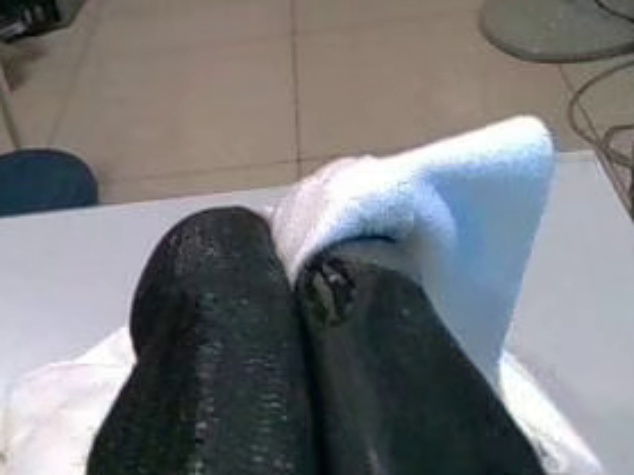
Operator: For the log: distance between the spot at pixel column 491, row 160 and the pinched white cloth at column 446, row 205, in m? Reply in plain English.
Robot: The pinched white cloth at column 446, row 205 lies at a distance from the spot at pixel column 491, row 160 of about 0.007 m.
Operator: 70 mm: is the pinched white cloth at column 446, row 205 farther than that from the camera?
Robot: yes
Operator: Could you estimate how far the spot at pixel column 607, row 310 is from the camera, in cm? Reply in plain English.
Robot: Seen from the camera, the spot at pixel column 607, row 310 lies at a depth of 47.4 cm.
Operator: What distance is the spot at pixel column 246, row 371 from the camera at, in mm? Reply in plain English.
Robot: The estimated depth of the spot at pixel column 246, row 371 from the camera is 67 mm.
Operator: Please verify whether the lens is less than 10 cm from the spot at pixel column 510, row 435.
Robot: yes
